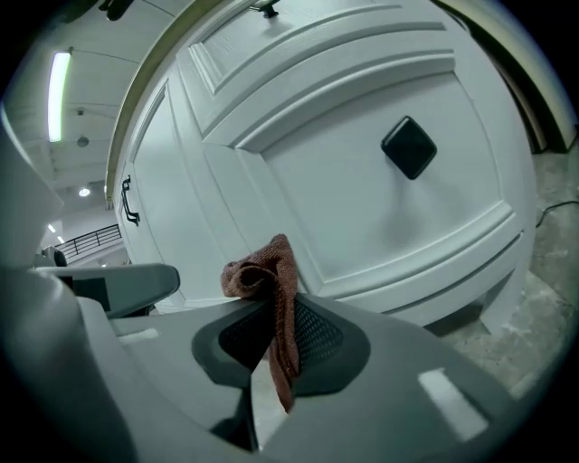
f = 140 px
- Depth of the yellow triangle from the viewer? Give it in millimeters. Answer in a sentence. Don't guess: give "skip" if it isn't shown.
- skip
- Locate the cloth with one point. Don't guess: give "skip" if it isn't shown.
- [272, 281]
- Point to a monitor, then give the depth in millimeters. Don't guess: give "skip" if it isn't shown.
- skip
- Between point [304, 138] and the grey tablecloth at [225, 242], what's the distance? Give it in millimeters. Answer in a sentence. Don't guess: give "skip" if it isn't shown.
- skip
